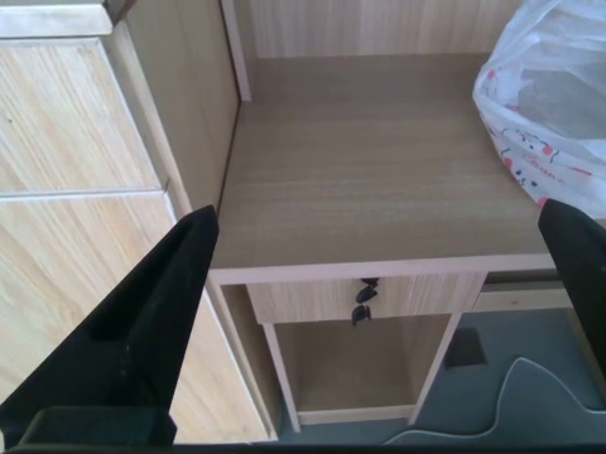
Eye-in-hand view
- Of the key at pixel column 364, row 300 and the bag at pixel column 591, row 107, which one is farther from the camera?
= bag
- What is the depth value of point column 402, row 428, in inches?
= 38
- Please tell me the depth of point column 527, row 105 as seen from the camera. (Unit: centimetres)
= 62
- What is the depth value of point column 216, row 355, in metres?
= 0.63
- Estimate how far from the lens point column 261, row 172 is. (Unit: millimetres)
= 557
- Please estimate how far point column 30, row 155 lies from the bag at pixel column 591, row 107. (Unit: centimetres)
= 69
